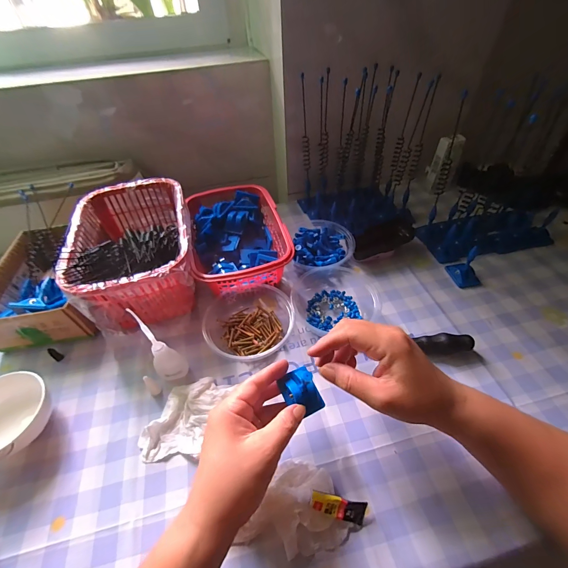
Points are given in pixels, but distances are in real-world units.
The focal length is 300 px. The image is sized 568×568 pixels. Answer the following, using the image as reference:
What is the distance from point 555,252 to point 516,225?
7.3cm

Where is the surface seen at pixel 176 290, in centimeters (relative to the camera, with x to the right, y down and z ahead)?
(-14.2, 0.9, 39.2)

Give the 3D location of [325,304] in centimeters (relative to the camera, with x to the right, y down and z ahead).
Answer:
(6.1, 2.9, 43.0)

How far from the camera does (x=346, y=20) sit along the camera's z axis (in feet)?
1.460

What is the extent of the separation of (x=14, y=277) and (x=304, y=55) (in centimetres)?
54.7

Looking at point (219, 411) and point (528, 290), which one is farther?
point (528, 290)

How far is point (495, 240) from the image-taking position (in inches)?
19.74

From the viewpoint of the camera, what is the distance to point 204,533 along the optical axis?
0.658 ft

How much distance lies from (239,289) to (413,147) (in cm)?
36.9

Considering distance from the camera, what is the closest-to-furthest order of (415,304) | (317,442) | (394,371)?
1. (394,371)
2. (317,442)
3. (415,304)

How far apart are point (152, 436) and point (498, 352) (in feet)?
1.401

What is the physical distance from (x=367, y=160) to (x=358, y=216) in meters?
0.099

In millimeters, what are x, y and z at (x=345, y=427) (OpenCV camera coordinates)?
(68, 159, 327)

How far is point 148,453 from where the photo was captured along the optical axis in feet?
1.040

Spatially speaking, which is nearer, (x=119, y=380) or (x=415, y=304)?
(x=119, y=380)

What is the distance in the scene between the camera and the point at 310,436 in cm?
32.3

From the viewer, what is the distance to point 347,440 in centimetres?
31.8

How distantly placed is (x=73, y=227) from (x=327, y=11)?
0.479 metres

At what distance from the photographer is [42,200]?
0.483 m

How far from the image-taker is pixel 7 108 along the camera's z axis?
0.697 meters

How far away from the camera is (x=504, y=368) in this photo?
0.360 m

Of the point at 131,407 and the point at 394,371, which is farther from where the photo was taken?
the point at 131,407

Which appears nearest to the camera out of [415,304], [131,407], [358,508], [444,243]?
[358,508]
